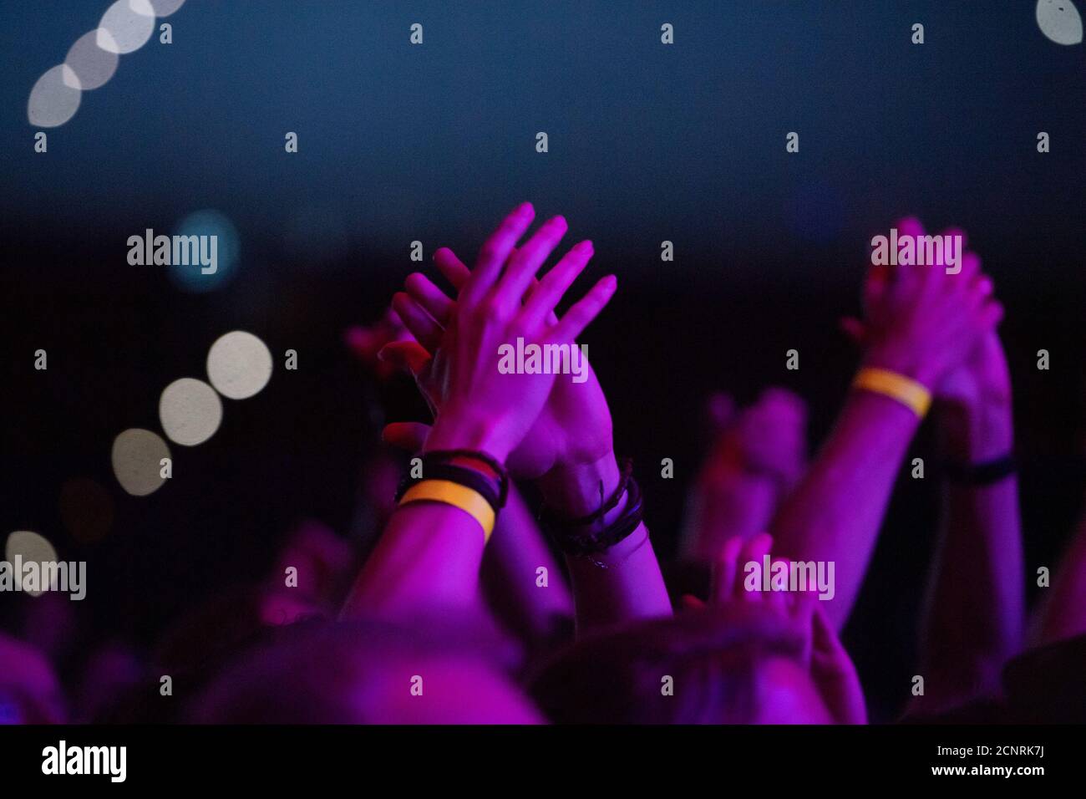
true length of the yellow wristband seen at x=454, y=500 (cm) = 6.3
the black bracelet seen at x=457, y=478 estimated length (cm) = 6.7
